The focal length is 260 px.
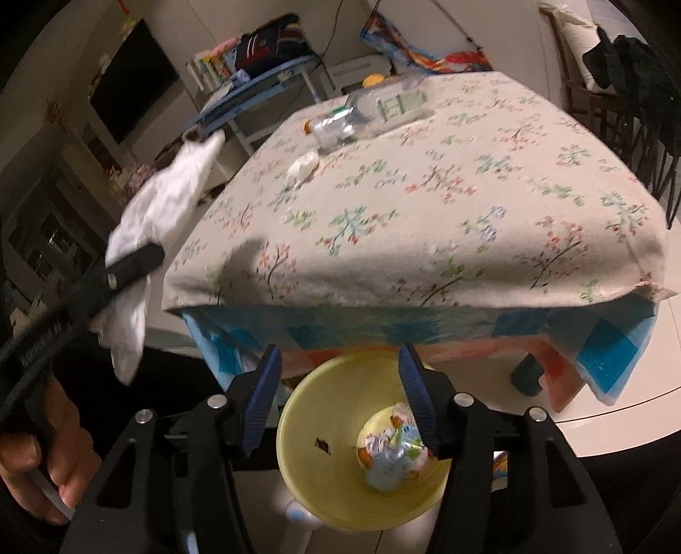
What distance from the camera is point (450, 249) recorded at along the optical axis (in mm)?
139

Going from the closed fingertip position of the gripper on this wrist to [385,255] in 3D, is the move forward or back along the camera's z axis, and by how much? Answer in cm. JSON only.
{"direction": "forward", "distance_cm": 2.7}

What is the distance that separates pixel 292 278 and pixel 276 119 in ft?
5.422

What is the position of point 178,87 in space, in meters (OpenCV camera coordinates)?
(-1.209, -1.480, 1.248)

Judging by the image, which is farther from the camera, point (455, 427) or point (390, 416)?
point (390, 416)

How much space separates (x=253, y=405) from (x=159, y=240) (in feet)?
0.355

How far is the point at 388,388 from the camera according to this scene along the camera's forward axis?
1.307 feet

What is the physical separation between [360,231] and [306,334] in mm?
152

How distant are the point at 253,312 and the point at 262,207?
109 mm

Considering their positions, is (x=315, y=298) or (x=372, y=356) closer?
(x=315, y=298)

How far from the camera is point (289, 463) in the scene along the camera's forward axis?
0.845ft

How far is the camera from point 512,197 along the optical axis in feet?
0.447

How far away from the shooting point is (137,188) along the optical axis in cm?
169.2

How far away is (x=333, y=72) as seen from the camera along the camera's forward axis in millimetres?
979

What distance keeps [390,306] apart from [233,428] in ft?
0.446

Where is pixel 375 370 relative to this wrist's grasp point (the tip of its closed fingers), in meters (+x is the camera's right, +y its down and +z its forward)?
(0.045, 0.075, 0.201)

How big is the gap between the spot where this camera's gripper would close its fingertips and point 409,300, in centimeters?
6.7

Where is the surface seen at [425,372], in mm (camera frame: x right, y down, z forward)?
(32, 32, 90)

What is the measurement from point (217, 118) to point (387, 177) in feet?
4.481

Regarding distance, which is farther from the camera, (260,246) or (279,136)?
(279,136)

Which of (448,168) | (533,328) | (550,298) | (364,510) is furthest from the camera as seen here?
(364,510)

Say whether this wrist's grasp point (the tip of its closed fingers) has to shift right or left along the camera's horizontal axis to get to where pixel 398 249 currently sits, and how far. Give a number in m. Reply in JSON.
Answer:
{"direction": "right", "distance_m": 0.033}

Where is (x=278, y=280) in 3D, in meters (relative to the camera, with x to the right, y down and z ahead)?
(-0.047, -0.004, 0.195)

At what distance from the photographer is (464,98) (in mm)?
276

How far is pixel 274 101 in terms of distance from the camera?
51.53 inches

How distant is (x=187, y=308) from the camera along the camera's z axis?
27.3cm

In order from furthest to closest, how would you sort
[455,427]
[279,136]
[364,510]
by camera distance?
[279,136]
[364,510]
[455,427]
